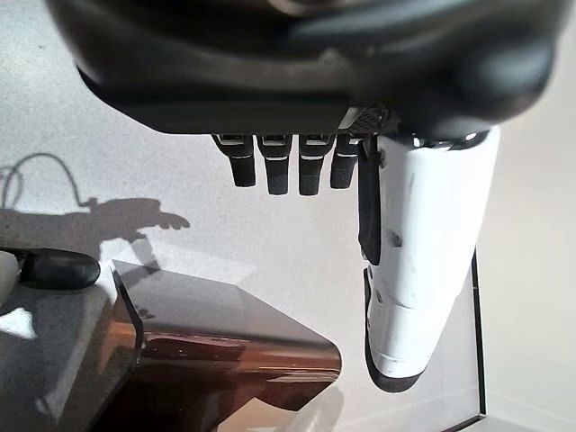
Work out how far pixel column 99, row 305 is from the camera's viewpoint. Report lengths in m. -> About 0.533 metres
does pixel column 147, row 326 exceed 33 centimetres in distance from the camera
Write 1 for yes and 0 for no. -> 0
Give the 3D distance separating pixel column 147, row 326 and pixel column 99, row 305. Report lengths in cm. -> About 36.0 centimetres
